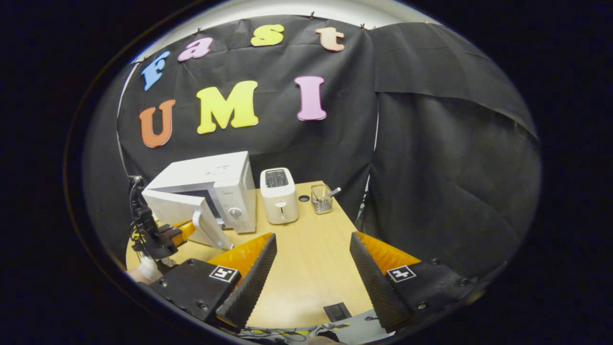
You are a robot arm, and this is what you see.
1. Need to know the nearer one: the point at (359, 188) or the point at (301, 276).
Weighing the point at (359, 188) against the point at (301, 276) for camera distance, the nearer is the point at (301, 276).
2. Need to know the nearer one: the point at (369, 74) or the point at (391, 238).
Weighing the point at (369, 74) against the point at (391, 238) for camera distance, the nearer is the point at (369, 74).
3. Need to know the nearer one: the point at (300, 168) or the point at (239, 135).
Weighing the point at (300, 168) against the point at (239, 135) for camera distance, the nearer is the point at (239, 135).
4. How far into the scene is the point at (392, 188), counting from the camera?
The point at (392, 188) lies at roughly 859 mm from the camera.
